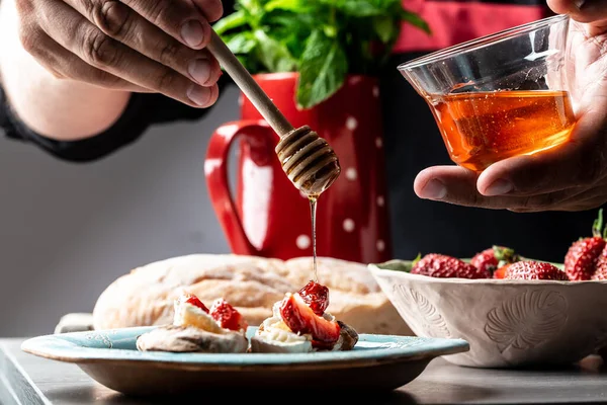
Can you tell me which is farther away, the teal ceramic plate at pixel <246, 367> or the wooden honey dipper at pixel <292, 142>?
the wooden honey dipper
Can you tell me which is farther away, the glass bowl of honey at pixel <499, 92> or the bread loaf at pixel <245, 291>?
the bread loaf
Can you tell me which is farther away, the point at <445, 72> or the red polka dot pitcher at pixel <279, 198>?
the red polka dot pitcher at pixel <279, 198>
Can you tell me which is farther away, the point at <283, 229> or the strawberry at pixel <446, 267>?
the point at <283, 229>
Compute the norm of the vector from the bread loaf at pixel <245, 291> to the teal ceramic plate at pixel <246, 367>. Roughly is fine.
about 0.28 meters
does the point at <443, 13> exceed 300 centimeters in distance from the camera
no
